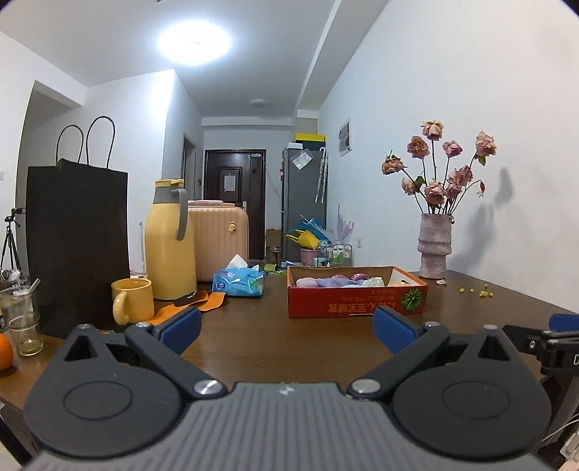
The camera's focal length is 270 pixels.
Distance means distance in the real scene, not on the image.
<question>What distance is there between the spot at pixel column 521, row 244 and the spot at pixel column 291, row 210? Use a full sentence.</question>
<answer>The segment joining the spot at pixel column 521, row 244 and the spot at pixel column 291, row 210 has a length of 290.8 centimeters.</answer>
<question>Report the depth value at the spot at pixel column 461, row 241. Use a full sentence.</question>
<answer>The estimated depth of the spot at pixel column 461, row 241 from the camera is 101.4 centimeters.</answer>
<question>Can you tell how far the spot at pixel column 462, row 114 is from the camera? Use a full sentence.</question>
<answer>The photo places the spot at pixel column 462, row 114 at a depth of 91.1 centimeters.</answer>
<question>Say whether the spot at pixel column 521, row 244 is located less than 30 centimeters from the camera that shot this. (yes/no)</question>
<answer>no</answer>
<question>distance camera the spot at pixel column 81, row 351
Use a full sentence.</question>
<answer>The camera is separated from the spot at pixel column 81, row 351 by 7.0 centimeters.</answer>
